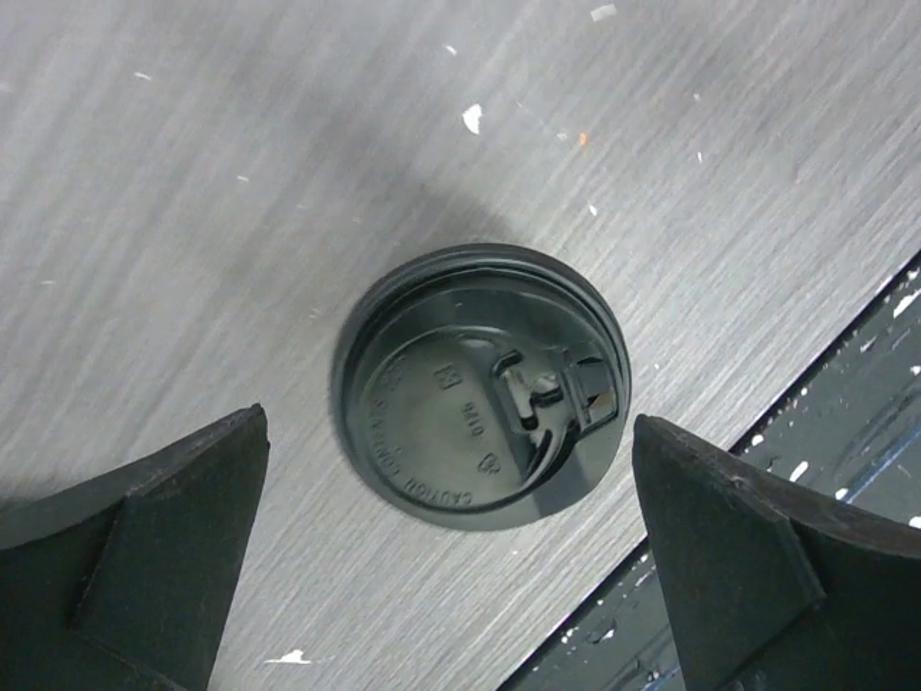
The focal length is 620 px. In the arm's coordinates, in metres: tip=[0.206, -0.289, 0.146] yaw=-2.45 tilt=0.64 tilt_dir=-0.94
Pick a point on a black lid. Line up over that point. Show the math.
Black lid: pixel (482, 360)
Where the gripper would land: (445, 394)
Gap right in the image ≈ 0.010 m
Gap up in the image ≈ 0.010 m
Image right, in the arm's axes = (cos(yaw), sin(yaw)) = (cos(-2.45), sin(-2.45)) = (-0.770, -0.638)
Image up, in the arm's axes = (-sin(yaw), cos(yaw)) = (0.638, -0.770)
Move = gap right * image right + gap up * image up = 0.010 * (-0.770, -0.638) + 0.010 * (0.638, -0.770) = (-0.001, -0.014) m
Target = tip + move = (0.206, -0.289) + (-0.001, -0.014) = (0.205, -0.303) m
Length of the move = sqrt((-0.001)^2 + (-0.014)^2) = 0.014 m
Lined up before moving (within 0.02 m)? 0.014 < 0.02, so yes
